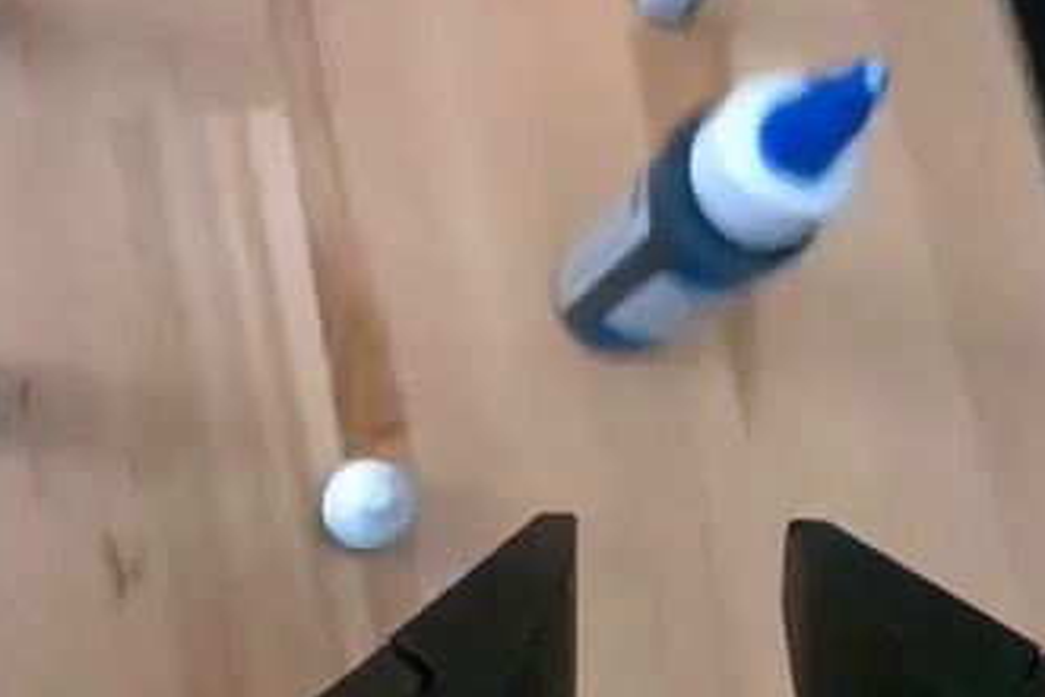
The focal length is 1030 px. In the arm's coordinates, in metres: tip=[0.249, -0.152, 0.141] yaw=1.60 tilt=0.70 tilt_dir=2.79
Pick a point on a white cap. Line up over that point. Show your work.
White cap: pixel (368, 505)
Going straight down, the gripper lands at: (474, 644)
Gap right in the image ~ -0.028 m
Gap up in the image ~ 0.024 m
Image right, in the arm's axes = (cos(yaw), sin(yaw)) = (cos(1.60), sin(1.60)) = (-0.029, 1.000)
Image up, in the arm's axes = (-sin(yaw), cos(yaw)) = (-1.000, -0.029)
Move = gap right * image right + gap up * image up = -0.028 * (-0.029, 1.000) + 0.024 * (-1.000, -0.029) = (-0.023, -0.029) m
Goal = tip + move = (0.249, -0.152) + (-0.023, -0.029) = (0.226, -0.181) m
Distance to move = sqrt((-0.023)**2 + (-0.029)**2) = 0.037 m
Lined up before moving (within 0.02 m)? 0.037 >= 0.02, so no
